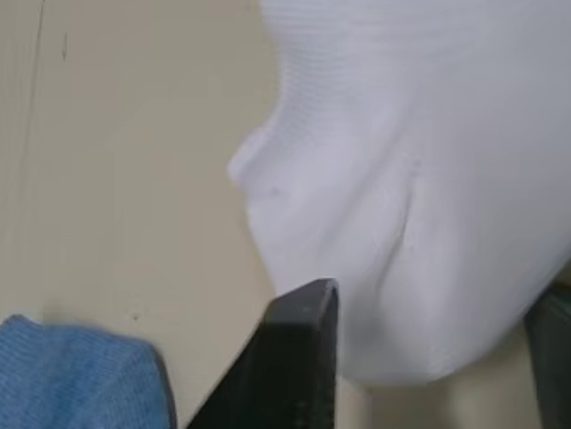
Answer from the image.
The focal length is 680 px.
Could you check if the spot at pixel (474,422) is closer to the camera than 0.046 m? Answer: No.
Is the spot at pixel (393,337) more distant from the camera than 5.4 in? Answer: No.
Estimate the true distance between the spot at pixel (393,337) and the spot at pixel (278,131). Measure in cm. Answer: Approximately 5.5 cm.
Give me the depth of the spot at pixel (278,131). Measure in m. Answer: Approximately 0.140 m.
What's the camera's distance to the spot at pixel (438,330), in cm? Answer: Approximately 9.8 cm.
